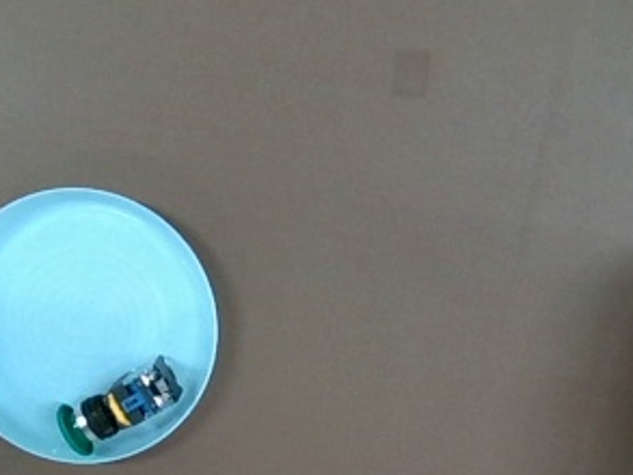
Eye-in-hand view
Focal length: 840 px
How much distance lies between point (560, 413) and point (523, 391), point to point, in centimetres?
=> 3.0cm
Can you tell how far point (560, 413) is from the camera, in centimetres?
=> 56.9cm
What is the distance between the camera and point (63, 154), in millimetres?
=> 562mm
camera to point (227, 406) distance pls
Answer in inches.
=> 22.3in
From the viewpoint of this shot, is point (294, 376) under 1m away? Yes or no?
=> Yes
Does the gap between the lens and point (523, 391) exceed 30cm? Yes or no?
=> Yes
